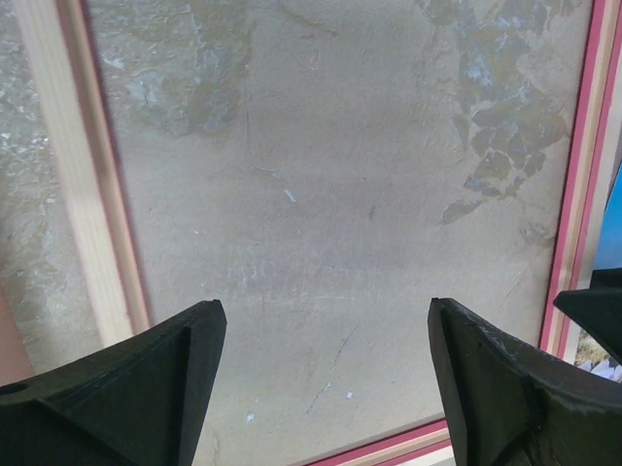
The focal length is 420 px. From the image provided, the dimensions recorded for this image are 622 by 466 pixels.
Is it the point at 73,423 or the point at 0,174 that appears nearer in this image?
the point at 73,423

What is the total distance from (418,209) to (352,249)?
51 millimetres

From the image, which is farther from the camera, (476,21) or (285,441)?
(285,441)

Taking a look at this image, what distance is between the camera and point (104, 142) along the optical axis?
0.204 meters

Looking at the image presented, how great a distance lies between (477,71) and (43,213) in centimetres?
24.8

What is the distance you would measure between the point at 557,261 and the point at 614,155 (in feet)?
0.296

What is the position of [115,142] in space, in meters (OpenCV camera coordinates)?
(-0.092, -0.043, 0.205)

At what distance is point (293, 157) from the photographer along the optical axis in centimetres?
23.3

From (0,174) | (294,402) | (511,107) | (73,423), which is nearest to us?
(73,423)

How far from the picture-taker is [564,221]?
308 millimetres

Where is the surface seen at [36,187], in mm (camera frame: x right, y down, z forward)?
(-125, -21, 202)

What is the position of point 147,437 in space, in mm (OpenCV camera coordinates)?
(-36, 45, 95)

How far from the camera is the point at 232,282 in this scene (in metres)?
0.245

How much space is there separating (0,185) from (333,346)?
0.200m

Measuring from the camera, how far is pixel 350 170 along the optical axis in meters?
0.244

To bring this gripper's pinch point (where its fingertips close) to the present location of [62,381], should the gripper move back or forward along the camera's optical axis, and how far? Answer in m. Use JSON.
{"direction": "back", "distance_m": 0.068}

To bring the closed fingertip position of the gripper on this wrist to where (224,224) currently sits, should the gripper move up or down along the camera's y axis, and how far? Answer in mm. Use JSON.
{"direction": "up", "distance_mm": 31}

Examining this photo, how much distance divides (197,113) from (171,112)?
12 millimetres

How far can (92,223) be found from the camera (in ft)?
0.702

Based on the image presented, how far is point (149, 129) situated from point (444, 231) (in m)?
0.189

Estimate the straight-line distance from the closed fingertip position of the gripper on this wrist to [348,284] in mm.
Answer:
123

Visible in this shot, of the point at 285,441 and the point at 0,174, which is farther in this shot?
the point at 285,441

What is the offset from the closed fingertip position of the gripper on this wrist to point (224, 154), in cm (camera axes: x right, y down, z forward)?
(-5.1, -6.7, 7.3)

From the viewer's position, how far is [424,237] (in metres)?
0.275

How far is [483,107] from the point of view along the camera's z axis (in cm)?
25.7

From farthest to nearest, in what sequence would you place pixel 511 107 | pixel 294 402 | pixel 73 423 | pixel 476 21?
pixel 294 402, pixel 511 107, pixel 476 21, pixel 73 423

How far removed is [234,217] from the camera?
0.766 feet
